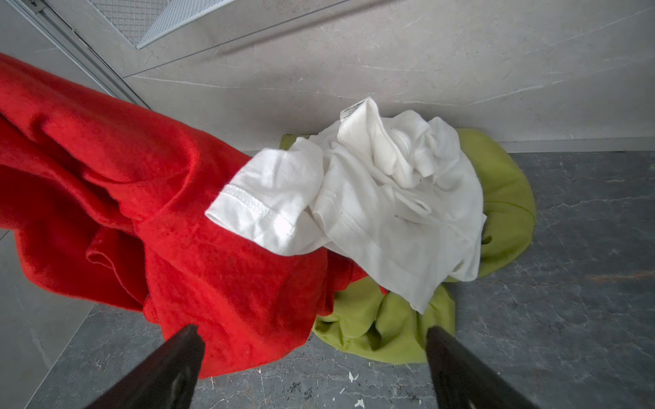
**Which way should the wrist camera pan, right or left, to push the red cloth at (x=112, y=178) out of the image soonest? Return JSON.**
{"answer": "right"}

**A card covers exactly one half of the image, right or left. Which half must it be if the part of the red cloth at (x=112, y=178) is showing? Return JSON.**
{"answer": "right"}

